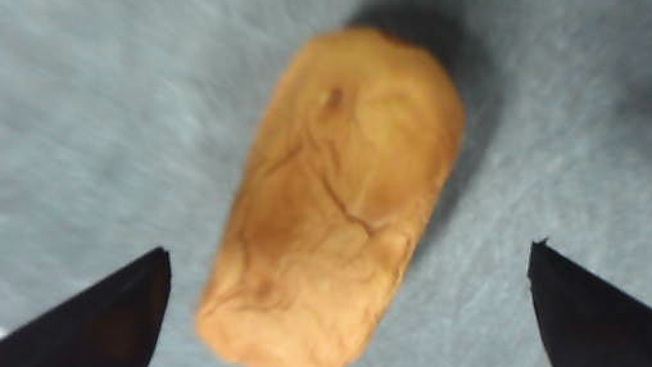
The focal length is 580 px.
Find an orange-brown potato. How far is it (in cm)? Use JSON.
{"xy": [354, 153], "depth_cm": 12.4}
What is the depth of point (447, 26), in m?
0.157
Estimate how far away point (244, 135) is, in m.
0.177
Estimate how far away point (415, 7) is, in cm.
15.8
